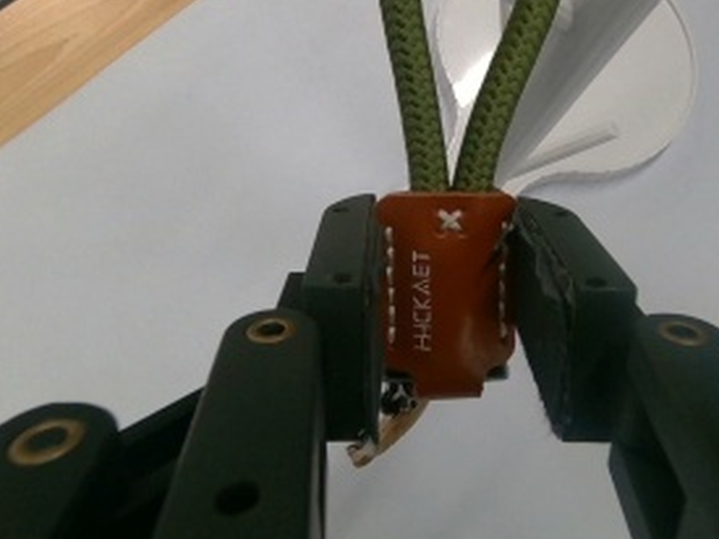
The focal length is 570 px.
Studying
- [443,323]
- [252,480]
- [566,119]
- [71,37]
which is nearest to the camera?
[252,480]

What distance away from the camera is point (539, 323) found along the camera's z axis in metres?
0.09

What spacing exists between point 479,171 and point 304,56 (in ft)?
0.84

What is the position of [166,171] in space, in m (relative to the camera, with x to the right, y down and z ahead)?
(-0.103, -0.053, 0.315)

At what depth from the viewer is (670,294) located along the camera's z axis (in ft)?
1.04

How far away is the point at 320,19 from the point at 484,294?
28.5 cm

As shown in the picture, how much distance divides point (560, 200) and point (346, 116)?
5.30 inches

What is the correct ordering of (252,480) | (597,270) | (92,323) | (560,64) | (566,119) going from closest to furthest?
(252,480) < (597,270) < (560,64) < (92,323) < (566,119)

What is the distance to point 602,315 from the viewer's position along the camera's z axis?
0.252 feet

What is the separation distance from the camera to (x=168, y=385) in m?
0.29

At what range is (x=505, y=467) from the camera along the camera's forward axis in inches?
11.47

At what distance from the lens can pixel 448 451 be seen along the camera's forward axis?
29.2 cm

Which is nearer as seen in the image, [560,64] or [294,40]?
[560,64]

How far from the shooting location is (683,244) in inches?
12.74

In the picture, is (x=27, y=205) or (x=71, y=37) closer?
(x=27, y=205)

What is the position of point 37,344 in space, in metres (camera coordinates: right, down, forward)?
(-0.156, 0.036, 0.292)

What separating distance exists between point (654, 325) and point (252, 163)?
271 mm

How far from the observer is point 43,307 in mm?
296

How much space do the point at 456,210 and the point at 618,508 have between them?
260 mm

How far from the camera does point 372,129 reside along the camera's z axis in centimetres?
32.7

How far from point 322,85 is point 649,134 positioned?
0.645 feet

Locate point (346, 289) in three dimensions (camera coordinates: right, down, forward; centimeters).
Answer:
(-0.2, 0.3, 8.0)

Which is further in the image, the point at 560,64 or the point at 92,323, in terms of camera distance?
the point at 92,323
